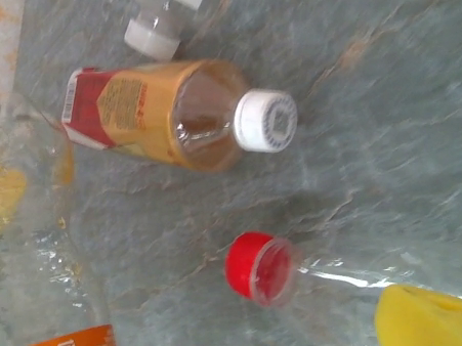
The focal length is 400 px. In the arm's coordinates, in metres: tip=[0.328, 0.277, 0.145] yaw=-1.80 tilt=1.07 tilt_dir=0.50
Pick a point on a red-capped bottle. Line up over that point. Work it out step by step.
Red-capped bottle: pixel (259, 268)
Going straight down, the gripper lands at: (406, 281)
Error right in the image ≈ -0.043 m
Error up in the image ≈ 0.005 m
Image right, in the arm's axes = (cos(yaw), sin(yaw)) = (cos(-1.80), sin(-1.80)) = (-0.227, -0.974)
Image up, in the arm's axes = (-sin(yaw), cos(yaw)) = (0.974, -0.227)
Move = error right * image right + error up * image up = -0.043 * (-0.227, -0.974) + 0.005 * (0.974, -0.227) = (0.015, 0.041) m
Target = tip + move = (0.328, 0.277) + (0.015, 0.041) = (0.343, 0.318) m
Distance to move = sqrt(0.015^2 + 0.041^2) = 0.044 m
Lined up before moving (within 0.02 m)? 0.044 >= 0.02, so no
